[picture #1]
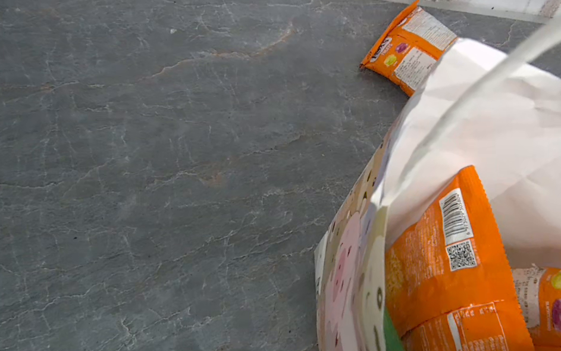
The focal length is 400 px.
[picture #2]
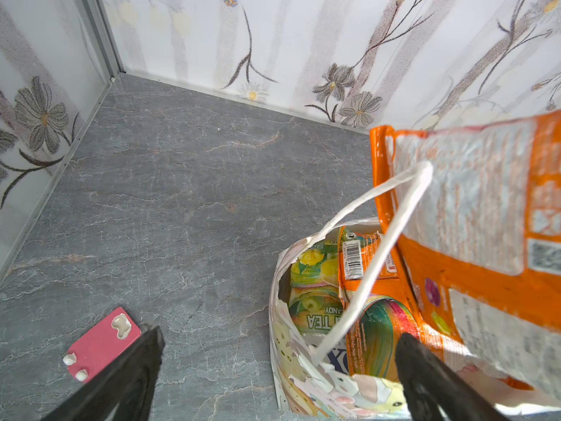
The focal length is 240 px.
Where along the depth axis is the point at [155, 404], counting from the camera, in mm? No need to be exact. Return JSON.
{"answer_mm": 295}
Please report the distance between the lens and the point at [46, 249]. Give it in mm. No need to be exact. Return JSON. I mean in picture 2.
{"answer_mm": 334}
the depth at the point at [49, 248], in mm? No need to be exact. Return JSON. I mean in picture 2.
{"answer_mm": 336}
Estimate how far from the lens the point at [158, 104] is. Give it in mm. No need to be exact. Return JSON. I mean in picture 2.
{"answer_mm": 497}
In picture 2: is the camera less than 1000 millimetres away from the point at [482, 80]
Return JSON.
{"answer": true}
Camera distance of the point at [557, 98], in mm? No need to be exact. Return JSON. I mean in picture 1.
{"answer_mm": 159}
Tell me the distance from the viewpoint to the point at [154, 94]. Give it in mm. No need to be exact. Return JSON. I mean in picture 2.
{"answer_mm": 505}
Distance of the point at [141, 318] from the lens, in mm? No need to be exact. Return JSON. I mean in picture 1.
{"answer_mm": 346}
